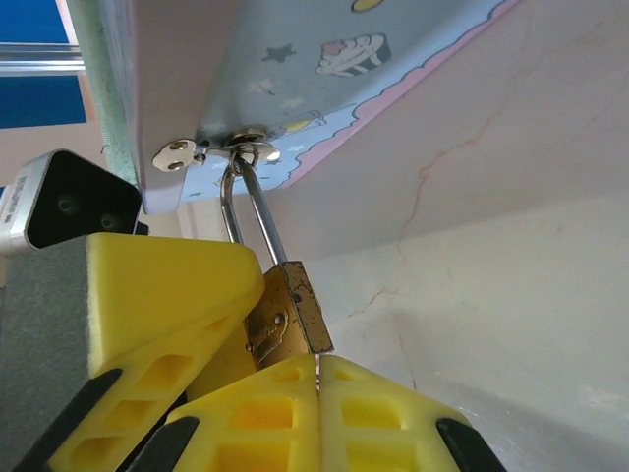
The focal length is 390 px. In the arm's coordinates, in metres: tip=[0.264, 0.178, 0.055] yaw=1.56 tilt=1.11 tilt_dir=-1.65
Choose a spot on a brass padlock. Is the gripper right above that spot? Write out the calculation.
Brass padlock: at (285, 326)
Spot straight below the gripper: (318, 374)
Offset right in the image ≈ -0.013 m
Offset up in the image ≈ 0.007 m
Image right, in the arm's axes = (cos(yaw), sin(yaw)) = (cos(1.56), sin(1.56)) = (0.011, 1.000)
Image up, in the arm's axes = (-sin(yaw), cos(yaw)) = (-1.000, 0.011)
Move = offset right · image right + offset up · image up = -0.013 · (0.011, 1.000) + 0.007 · (-1.000, 0.011) = (-0.007, -0.013) m
Target = tip + move = (0.264, 0.178) + (-0.007, -0.013) = (0.257, 0.165) m
Length of the move = √((-0.007)² + (-0.013)²) = 0.015 m
Lined up (within 0.02 m)? 0.015 < 0.02, so yes
